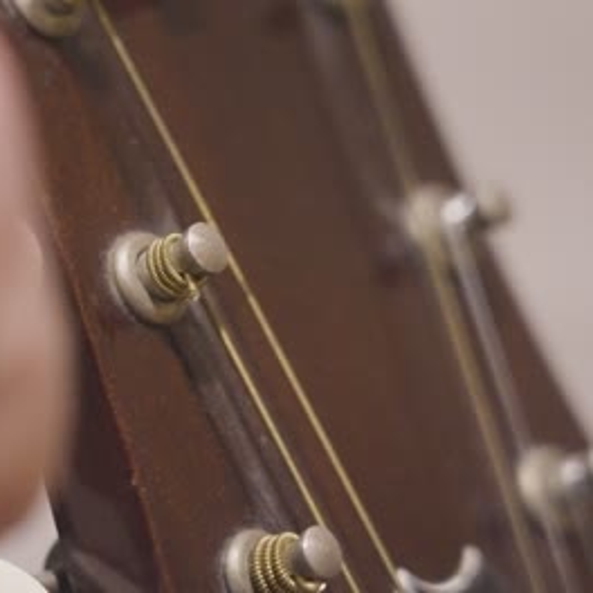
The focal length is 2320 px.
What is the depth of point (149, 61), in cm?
34.8
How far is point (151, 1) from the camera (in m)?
0.357
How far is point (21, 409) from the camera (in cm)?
20.2
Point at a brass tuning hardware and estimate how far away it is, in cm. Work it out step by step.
Position in the image: (165, 270)
Endpoints: (115, 290), (225, 245)
Apparent size = sqrt((225 - 115)^2 + (290 - 245)^2) = 119 px
Physical size ≈ 1.6 cm
Depth = focal length * physical size / apparent size = 2320 * 1.6 / 119 = 31.2 cm
